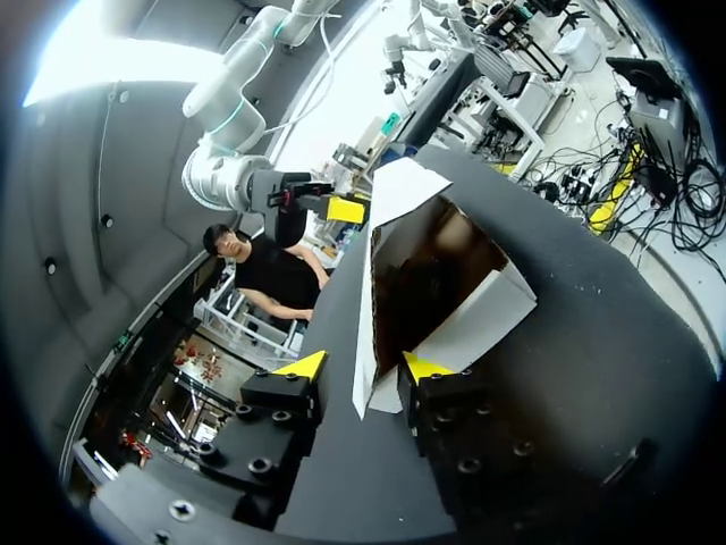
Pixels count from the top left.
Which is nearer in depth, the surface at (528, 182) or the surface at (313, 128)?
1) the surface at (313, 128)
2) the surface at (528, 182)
2) the surface at (528, 182)
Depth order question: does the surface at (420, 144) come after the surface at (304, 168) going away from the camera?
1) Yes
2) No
2) No
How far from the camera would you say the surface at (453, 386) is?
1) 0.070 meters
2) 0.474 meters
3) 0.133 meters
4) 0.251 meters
1) 0.070 meters
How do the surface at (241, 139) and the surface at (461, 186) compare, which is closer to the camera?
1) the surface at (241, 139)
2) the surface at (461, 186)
2) the surface at (461, 186)
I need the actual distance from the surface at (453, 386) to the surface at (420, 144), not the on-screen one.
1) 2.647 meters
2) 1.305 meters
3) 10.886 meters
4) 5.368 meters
2) 1.305 meters
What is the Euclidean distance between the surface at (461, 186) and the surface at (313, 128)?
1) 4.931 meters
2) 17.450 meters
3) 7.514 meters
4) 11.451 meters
1) 4.931 meters
